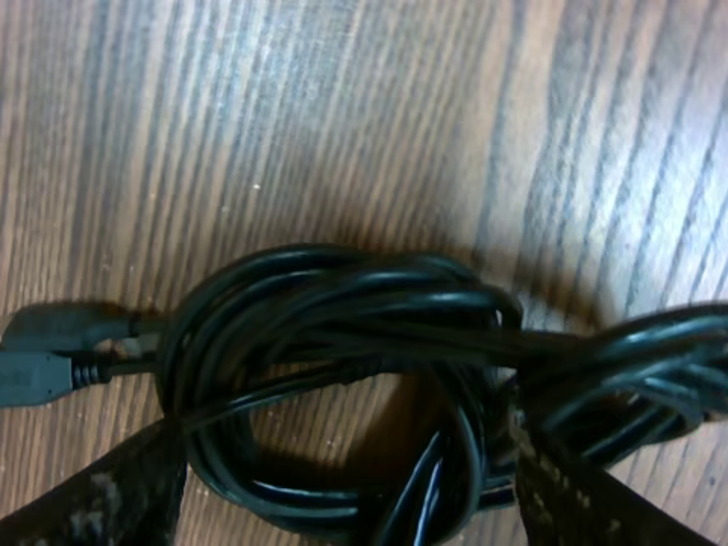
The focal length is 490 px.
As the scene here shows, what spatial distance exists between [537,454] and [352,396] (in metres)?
0.061

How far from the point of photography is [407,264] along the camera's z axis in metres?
0.113

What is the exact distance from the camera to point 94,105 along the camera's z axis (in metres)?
0.119

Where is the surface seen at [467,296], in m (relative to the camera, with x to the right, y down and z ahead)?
(0.023, 0.005, 0.111)

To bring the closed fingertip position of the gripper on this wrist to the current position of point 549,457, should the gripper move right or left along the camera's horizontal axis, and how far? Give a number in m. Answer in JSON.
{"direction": "right", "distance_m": 0.033}

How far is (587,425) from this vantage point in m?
0.120

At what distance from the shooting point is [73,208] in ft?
0.409

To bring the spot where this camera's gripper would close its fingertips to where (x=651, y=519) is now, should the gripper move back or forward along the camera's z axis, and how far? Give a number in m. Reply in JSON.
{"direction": "back", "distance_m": 0.034}

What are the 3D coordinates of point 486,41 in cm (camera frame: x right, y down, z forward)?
(2.9, -5.5, 11.7)

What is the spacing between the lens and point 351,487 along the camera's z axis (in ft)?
0.453

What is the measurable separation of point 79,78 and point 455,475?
5.33 inches

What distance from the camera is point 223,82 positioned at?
0.387 feet

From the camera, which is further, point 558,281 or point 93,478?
point 558,281

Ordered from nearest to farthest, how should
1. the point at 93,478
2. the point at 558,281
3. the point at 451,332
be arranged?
the point at 93,478
the point at 451,332
the point at 558,281

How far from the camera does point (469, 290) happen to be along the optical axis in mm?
112

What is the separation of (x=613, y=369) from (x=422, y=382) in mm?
50

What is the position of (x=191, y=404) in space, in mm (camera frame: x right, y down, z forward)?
(-42, 32, 121)

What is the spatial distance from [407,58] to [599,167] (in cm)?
5.6

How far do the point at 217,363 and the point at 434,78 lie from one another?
0.086m

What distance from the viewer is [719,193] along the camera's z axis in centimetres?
12.7

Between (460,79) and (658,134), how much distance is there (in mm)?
52

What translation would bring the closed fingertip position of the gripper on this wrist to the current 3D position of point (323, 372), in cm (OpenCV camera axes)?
(-0.8, -0.9, 2.7)

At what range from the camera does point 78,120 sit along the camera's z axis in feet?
0.392

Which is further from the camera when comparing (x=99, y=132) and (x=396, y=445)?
(x=396, y=445)

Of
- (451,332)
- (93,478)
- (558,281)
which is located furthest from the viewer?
(558,281)

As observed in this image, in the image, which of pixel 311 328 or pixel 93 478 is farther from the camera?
pixel 311 328

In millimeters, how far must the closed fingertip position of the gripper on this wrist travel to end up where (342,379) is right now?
30
